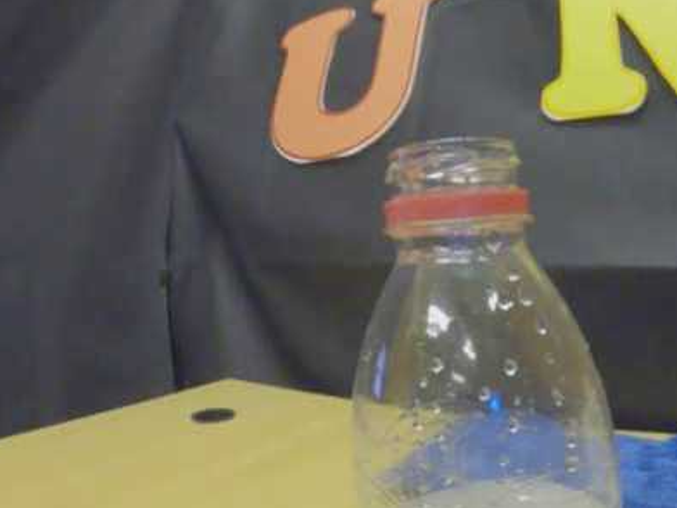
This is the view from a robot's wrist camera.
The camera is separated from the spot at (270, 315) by 89.3 centimeters.
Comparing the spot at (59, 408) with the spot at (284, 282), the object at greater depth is the spot at (59, 408).
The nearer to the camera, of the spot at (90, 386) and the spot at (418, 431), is the spot at (418, 431).
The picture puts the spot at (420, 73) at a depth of 68.6 centimeters.
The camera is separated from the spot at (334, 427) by 59.8 centimeters.
